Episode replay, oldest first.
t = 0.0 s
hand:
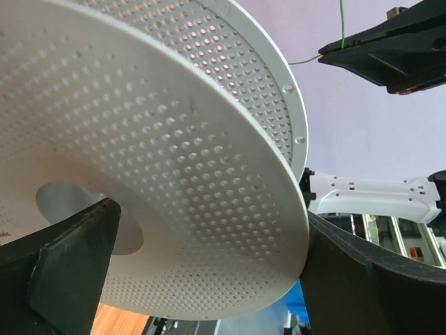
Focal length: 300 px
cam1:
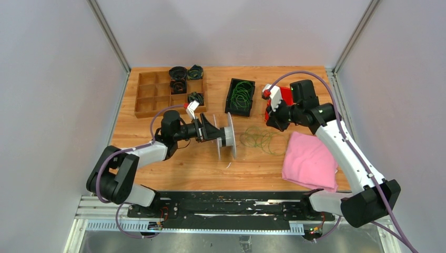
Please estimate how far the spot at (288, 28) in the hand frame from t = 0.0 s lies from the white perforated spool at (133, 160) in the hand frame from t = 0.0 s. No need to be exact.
approximately 690 millimeters
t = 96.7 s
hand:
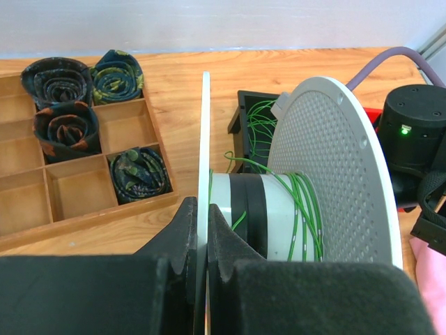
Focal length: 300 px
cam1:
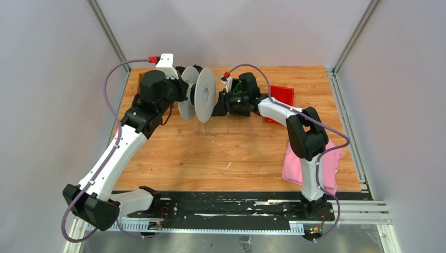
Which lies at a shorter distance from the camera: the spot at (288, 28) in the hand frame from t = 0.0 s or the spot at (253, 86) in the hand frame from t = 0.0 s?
the spot at (253, 86) in the hand frame from t = 0.0 s
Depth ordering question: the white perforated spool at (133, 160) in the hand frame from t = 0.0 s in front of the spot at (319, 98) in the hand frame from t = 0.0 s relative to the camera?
yes
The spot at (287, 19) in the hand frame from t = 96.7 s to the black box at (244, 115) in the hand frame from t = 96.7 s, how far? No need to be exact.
approximately 268 millimeters
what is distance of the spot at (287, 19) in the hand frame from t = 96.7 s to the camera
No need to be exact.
approximately 615 millimeters
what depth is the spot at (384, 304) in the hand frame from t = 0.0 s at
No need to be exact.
approximately 70 millimeters
